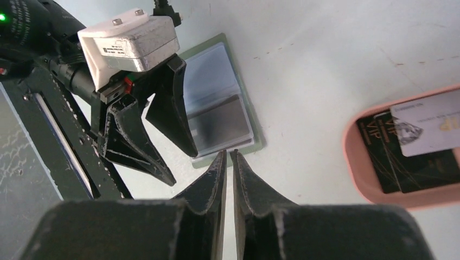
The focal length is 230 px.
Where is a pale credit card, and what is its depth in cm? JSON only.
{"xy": [427, 116], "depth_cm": 23.1}
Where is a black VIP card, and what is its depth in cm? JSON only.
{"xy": [366, 124], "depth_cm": 25.2}
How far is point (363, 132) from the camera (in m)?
0.253
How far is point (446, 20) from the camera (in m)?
0.230
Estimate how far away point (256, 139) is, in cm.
29.5
